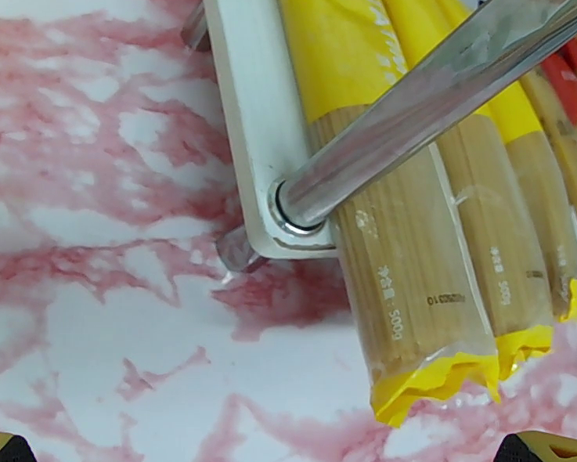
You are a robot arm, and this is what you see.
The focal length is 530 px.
**Question:** The spot at pixel column 187, row 446 — depth? (Unit: centimetres)
**Answer:** 24.0

**Question:** The shelf at column 243, row 67 — depth? (Unit: centimetres)
**Answer:** 26.5

**Question:** The spot at pixel column 47, row 256 — depth? (Unit: centimetres)
**Answer:** 24.1

